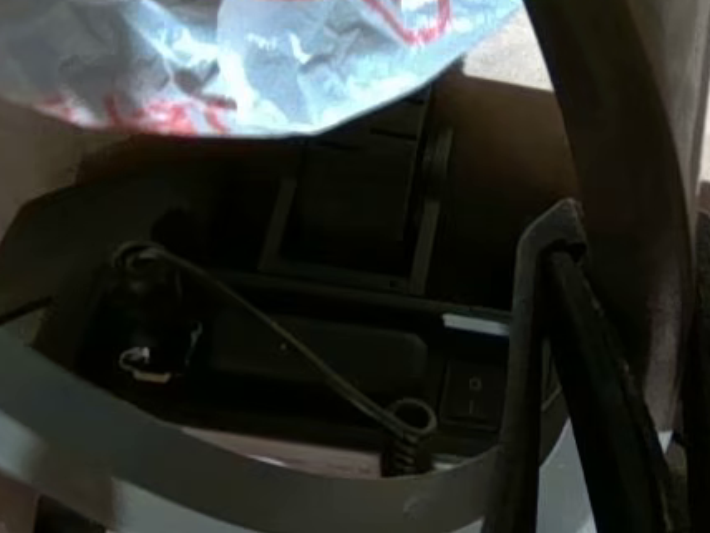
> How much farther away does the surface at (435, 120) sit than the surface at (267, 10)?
0.365 m
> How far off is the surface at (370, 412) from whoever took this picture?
0.457 m
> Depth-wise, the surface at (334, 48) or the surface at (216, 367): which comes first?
the surface at (334, 48)
